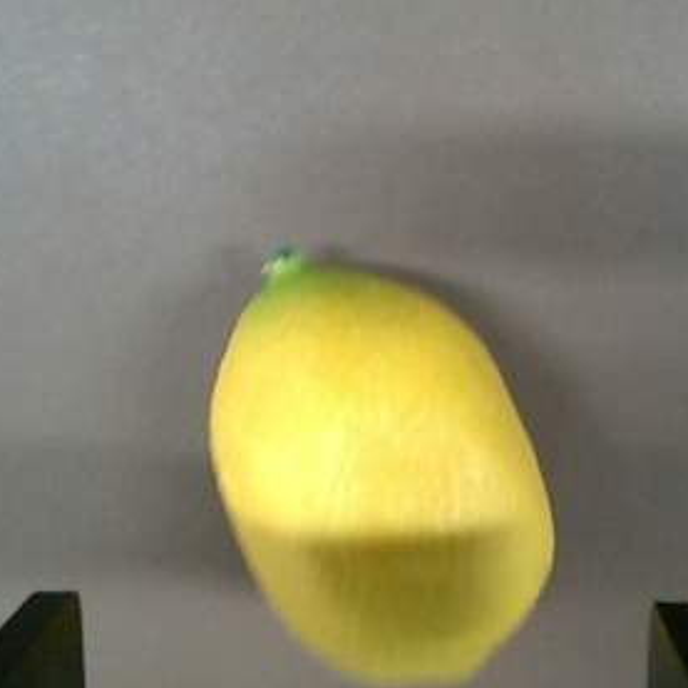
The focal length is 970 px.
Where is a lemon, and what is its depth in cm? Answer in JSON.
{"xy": [378, 473], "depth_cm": 17.7}
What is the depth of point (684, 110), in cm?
22.0
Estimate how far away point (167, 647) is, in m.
0.232
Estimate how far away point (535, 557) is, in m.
0.191
